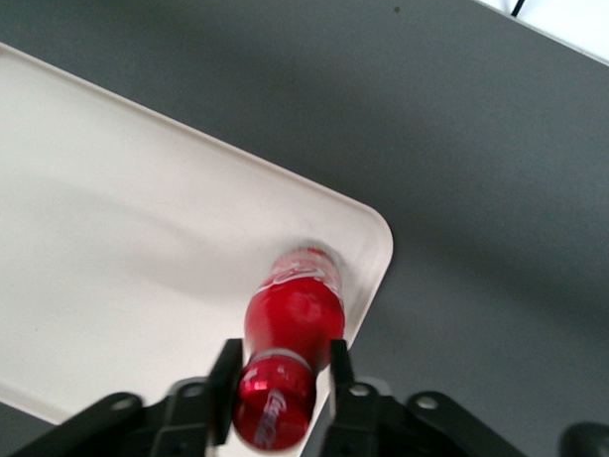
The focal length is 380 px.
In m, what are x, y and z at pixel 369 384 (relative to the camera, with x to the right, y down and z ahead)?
(0.019, 0.045, 0.109)

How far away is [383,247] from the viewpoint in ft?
1.044

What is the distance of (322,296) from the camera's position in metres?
0.171

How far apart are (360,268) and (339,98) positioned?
0.141 metres

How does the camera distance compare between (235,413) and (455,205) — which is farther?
(455,205)

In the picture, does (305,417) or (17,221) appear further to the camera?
(17,221)

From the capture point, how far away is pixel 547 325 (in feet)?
1.066

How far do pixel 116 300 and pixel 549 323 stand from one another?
36.8cm

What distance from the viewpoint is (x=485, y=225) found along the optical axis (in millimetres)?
320

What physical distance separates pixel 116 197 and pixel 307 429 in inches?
10.37

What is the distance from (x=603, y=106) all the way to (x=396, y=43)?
0.182 meters

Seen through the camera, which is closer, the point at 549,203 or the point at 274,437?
the point at 274,437

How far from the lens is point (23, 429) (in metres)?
0.322

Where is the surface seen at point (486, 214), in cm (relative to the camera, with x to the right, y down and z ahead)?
(15.3, -1.2, 32.0)

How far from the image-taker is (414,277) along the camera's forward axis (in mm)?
321

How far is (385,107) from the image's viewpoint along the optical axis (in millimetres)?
315

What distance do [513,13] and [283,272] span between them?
0.973 feet

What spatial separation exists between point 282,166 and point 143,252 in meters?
0.136

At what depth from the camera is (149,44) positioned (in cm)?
31.0

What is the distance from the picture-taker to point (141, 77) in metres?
0.310

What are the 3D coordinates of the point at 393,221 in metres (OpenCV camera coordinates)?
(0.074, -0.006, 0.319)
